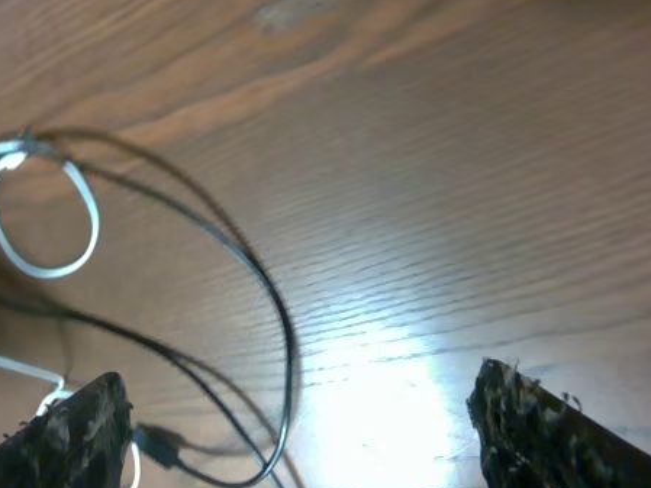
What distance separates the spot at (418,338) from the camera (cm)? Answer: About 27.3 cm
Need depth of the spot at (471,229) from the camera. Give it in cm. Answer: About 25.3 cm
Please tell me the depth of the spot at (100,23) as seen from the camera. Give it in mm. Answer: About 274 mm
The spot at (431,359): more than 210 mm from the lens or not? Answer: Yes
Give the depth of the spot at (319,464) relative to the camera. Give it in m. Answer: About 0.307 m
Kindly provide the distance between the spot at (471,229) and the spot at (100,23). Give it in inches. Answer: About 9.8 in
